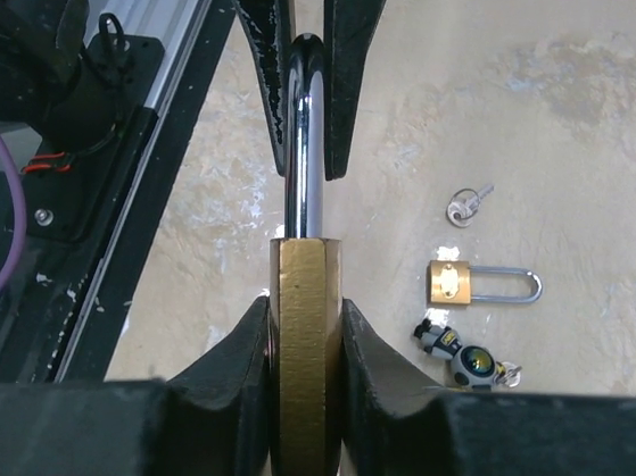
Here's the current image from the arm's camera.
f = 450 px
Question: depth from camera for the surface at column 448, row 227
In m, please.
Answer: approx. 0.324 m

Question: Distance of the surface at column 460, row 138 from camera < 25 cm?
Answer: no

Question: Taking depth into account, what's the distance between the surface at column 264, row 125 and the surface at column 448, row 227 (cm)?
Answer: approx. 16.9 cm

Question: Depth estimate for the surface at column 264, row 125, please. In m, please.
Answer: approx. 0.372 m

